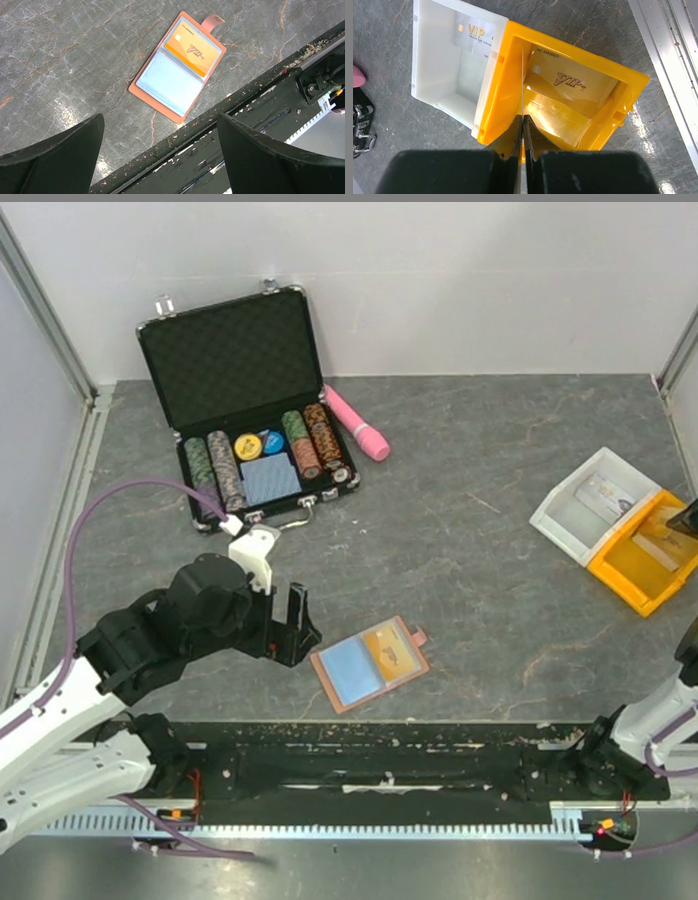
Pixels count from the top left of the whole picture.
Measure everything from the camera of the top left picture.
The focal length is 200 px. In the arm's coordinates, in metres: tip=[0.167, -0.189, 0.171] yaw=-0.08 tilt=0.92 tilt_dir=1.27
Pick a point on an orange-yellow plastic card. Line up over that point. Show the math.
Orange-yellow plastic card: pixel (193, 52)
Going straight down, the gripper lands at: (131, 106)
Error right in the image ~ 0.101 m
Error up in the image ~ 0.087 m
Image right, in the arm's axes = (cos(yaw), sin(yaw)) = (cos(-0.08), sin(-0.08)) = (0.997, -0.080)
Image up, in the arm's axes = (-sin(yaw), cos(yaw)) = (0.080, 0.997)
Move = error right * image right + error up * image up = 0.101 * (0.997, -0.080) + 0.087 * (0.080, 0.997) = (0.108, 0.079) m
Target = tip + move = (0.167, -0.189) + (0.108, 0.079) = (0.275, -0.110) m
Length of the move = sqrt(0.108**2 + 0.079**2) = 0.134 m
Already lined up (within 0.02 m)? 0.134 >= 0.02, so no
